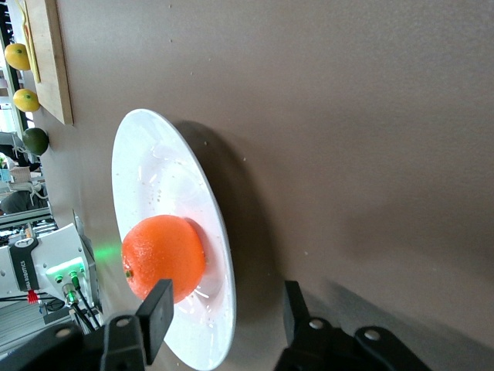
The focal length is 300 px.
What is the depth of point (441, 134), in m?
0.109
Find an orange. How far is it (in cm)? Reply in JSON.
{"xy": [162, 247], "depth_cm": 22.3}
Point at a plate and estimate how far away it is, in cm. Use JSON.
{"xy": [158, 178], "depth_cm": 28.3}
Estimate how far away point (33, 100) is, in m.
0.819
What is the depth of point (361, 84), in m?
0.129
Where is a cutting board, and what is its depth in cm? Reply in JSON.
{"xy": [52, 90], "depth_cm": 60.2}
